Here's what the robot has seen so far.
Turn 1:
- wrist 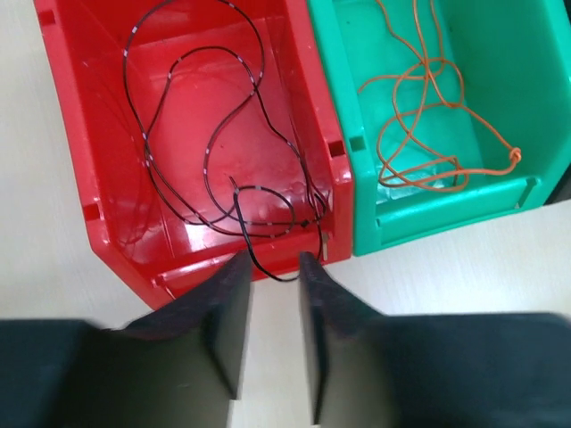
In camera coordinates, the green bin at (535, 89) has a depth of 7.3 inches.
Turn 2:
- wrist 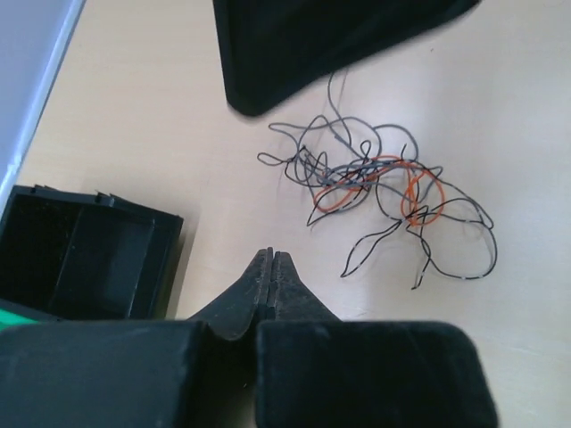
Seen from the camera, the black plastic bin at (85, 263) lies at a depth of 15.9 inches.
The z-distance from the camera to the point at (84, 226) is 16.4 inches.
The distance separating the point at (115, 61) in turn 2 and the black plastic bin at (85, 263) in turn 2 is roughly 10.9 inches.
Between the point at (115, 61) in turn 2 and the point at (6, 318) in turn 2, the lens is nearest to the point at (6, 318) in turn 2.
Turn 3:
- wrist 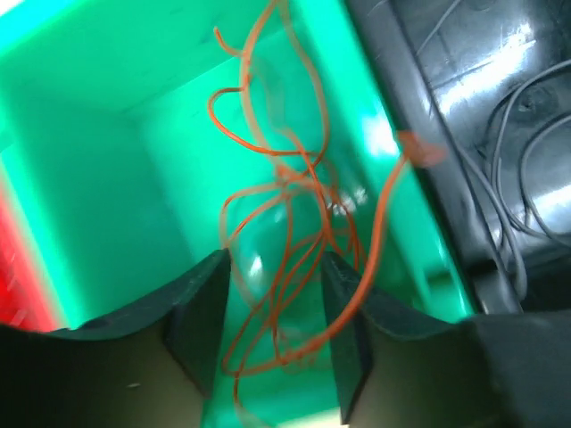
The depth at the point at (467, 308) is 3.7 inches.
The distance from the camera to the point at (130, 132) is 7.0 inches.
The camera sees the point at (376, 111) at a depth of 3.7 inches.
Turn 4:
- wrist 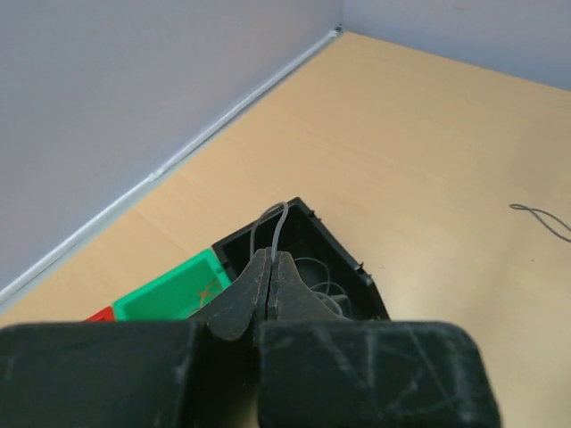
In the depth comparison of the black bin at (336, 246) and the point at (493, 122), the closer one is the black bin at (336, 246).
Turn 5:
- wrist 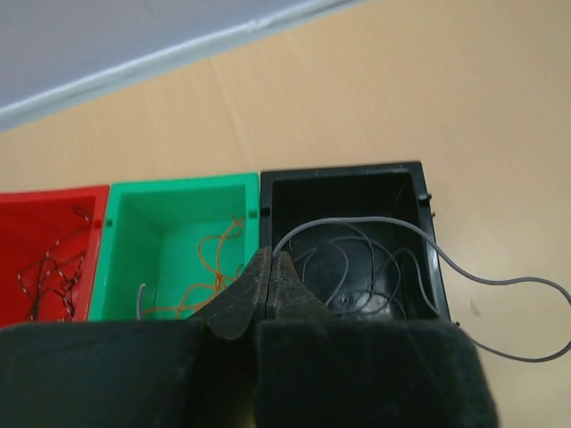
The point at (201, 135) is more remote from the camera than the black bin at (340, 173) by 4.7 inches.
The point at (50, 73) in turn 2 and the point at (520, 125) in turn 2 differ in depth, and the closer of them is the point at (520, 125) in turn 2.
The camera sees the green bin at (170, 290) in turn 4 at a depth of 15.5 inches.
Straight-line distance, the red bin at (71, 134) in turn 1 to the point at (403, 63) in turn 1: 8.1 inches.
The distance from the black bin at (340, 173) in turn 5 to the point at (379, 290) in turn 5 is 4.3 inches.
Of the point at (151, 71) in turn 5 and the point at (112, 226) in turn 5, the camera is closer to the point at (112, 226) in turn 5.
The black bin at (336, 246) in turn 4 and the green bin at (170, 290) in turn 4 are 7.6 inches apart.
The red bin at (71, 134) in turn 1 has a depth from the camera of 6.0 inches.
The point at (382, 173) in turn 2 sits 12.5 inches from the camera.
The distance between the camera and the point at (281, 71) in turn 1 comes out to 9.0 inches.
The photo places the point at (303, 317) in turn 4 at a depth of 3.0 inches.
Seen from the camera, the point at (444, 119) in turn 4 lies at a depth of 22.6 inches.
